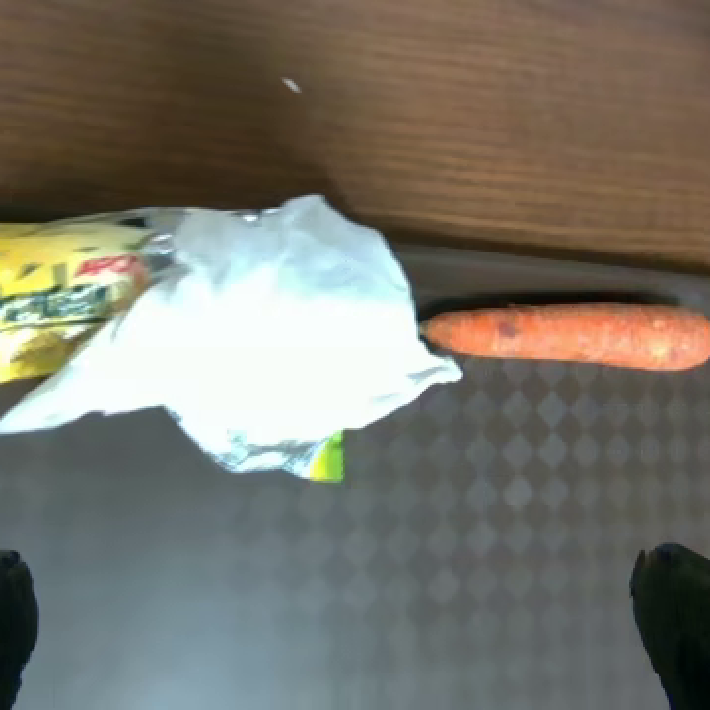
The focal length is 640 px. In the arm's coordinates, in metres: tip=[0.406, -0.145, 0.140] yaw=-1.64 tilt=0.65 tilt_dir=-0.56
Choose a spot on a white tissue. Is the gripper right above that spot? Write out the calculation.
White tissue: at (267, 344)
Spot straight below the gripper: (193, 490)
Error right in the image ≈ 0.017 m
Error up in the image ≈ 0.049 m
Image right, in the arm's axes = (cos(yaw), sin(yaw)) = (cos(-1.64), sin(-1.64)) = (-0.069, -0.998)
Image up, in the arm's axes = (-sin(yaw), cos(yaw)) = (0.998, -0.069)
Move = error right × image right + error up × image up = 0.017 × (-0.069, -0.998) + 0.049 × (0.998, -0.069) = (0.048, -0.020) m
Target = tip + move = (0.406, -0.145) + (0.048, -0.020) = (0.454, -0.165) m
Length of the move = √(0.048² + (-0.020)²) = 0.052 m
Lined up (within 0.02 m)? 0.052 ≥ 0.02, so no
